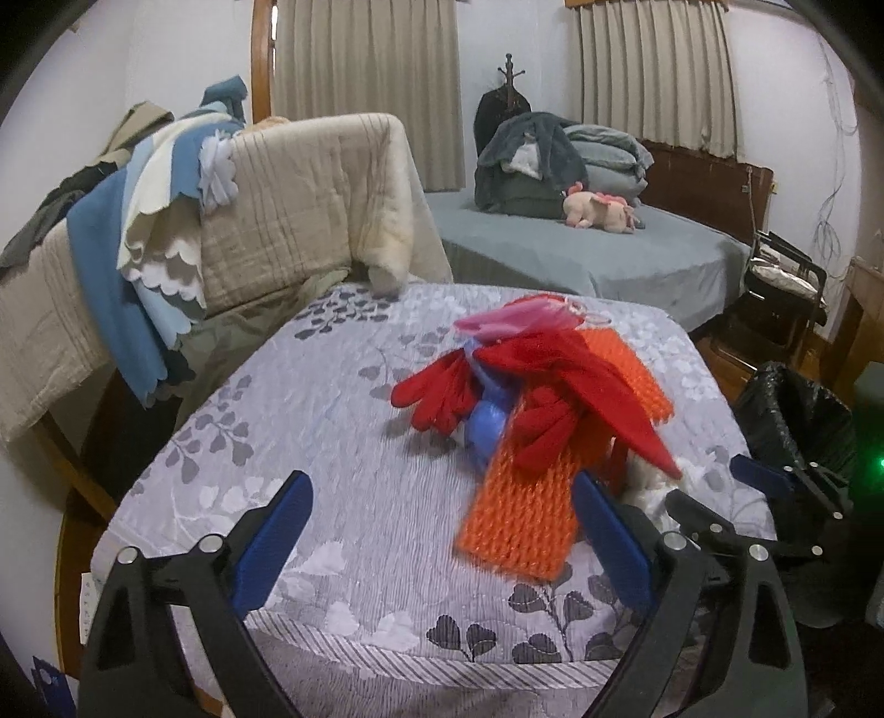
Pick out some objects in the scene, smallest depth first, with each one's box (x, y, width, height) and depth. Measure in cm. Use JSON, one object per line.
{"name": "bed", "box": [92, 283, 681, 435], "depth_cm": 15.8}
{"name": "orange knitted scarf", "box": [455, 329, 218, 251], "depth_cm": 18.0}
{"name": "red glove", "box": [474, 331, 206, 147], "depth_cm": 20.1}
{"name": "pink cloth", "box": [454, 294, 130, 51], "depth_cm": 24.4}
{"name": "red glove", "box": [391, 349, 90, 86], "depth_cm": 24.6}
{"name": "beige quilted blanket", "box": [0, 114, 452, 327], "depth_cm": 46.0}
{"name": "bed", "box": [427, 190, 323, 141], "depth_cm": 93.8}
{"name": "pink plush toy", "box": [563, 182, 72, 51], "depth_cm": 112.0}

